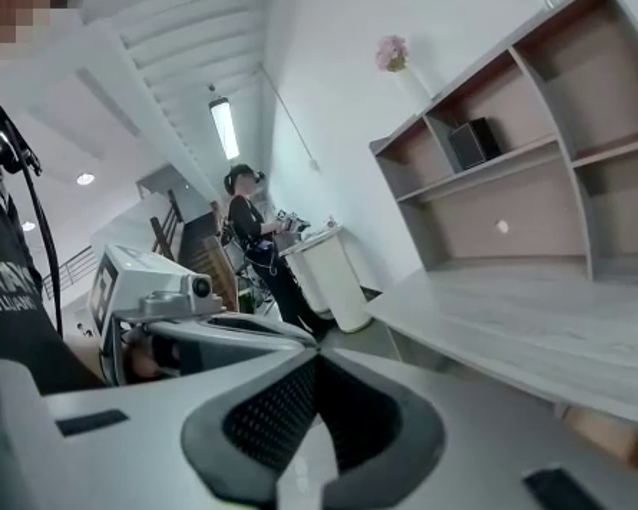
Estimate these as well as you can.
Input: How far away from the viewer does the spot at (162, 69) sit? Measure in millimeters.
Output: 1075 mm.
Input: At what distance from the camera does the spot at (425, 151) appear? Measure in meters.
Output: I'd estimate 0.679 m.
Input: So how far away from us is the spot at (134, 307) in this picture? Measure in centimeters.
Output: About 11.5 cm from the camera.
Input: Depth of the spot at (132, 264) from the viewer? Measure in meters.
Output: I'd estimate 0.126 m.
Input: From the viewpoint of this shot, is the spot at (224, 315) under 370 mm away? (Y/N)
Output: Y
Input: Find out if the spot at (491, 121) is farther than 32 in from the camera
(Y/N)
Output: N
